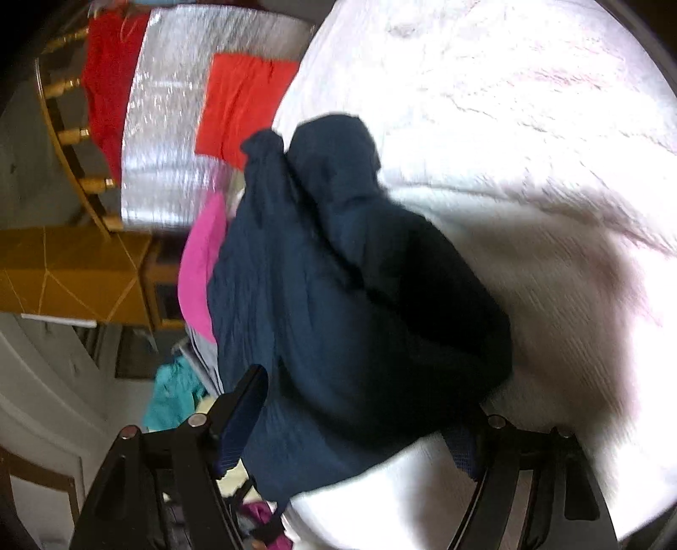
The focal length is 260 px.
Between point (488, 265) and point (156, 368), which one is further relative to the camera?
point (156, 368)

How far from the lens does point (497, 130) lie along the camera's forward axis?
0.078m

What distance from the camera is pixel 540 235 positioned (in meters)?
0.068

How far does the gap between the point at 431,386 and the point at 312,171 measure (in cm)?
13.5

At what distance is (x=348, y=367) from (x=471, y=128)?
0.121 meters

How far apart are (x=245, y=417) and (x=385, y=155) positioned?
16.5 cm

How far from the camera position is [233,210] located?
2.174ft

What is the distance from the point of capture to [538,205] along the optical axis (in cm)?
6.7

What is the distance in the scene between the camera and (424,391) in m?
0.087

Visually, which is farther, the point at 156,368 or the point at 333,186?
the point at 156,368

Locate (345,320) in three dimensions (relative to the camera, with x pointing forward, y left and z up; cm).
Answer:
(10.2, -0.1, -0.9)

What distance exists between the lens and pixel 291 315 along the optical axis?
128 mm

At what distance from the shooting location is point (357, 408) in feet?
0.326

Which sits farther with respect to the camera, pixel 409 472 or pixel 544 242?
pixel 409 472

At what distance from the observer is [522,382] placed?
2.90 inches

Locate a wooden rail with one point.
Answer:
(72,140)

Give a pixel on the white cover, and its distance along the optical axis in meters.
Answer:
(508, 106), 0.071 meters

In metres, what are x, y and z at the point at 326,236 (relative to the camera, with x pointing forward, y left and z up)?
(0.133, 0.009, 0.032)

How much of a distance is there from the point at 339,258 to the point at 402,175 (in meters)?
0.061
